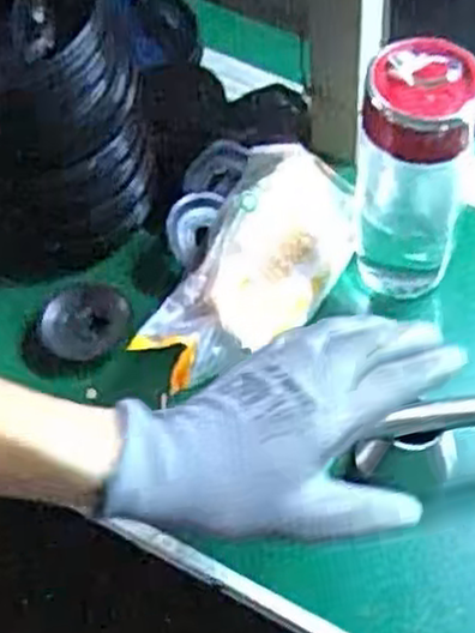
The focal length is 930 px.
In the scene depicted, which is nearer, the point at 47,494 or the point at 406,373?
the point at 47,494

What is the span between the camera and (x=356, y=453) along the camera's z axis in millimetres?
585

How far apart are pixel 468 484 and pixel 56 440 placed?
280mm

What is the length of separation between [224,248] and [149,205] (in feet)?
0.348

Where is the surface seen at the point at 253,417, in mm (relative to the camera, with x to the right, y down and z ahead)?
(8, 48, 441)

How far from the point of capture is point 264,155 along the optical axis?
26.27 inches

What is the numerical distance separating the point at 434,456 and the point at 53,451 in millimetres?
248

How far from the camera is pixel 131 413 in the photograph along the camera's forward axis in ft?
1.448

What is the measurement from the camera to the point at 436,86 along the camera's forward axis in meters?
0.522

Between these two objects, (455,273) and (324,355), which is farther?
(455,273)

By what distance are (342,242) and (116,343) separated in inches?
6.83

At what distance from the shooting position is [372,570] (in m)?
0.558

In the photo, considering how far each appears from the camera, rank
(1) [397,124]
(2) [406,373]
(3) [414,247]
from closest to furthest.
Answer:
1. (2) [406,373]
2. (1) [397,124]
3. (3) [414,247]

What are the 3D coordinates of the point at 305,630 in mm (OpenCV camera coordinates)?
(39, 181, 526)

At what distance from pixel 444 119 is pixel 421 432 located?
17.5 cm

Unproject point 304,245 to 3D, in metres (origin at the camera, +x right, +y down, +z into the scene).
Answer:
(0.046, -0.048, 0.640)

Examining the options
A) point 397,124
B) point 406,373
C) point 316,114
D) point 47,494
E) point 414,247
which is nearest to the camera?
point 47,494

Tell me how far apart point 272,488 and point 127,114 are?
317 millimetres

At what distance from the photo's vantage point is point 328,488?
1.457ft

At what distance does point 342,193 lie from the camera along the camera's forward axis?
2.280 ft

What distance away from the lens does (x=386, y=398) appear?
0.457 meters

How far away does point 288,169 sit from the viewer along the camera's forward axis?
0.646m

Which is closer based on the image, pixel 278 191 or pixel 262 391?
pixel 262 391
